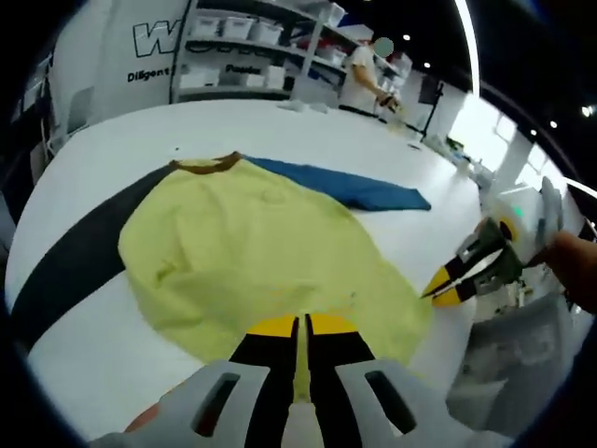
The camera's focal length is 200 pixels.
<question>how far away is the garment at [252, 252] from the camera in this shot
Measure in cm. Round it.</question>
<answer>20 cm</answer>
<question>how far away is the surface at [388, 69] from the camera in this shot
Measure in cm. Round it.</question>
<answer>291 cm</answer>
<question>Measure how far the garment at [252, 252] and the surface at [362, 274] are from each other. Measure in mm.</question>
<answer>127 mm</answer>
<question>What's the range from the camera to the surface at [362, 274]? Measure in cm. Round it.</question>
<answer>22 cm</answer>
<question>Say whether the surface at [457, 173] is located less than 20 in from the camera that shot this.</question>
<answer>no</answer>
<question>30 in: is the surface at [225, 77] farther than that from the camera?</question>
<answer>yes</answer>
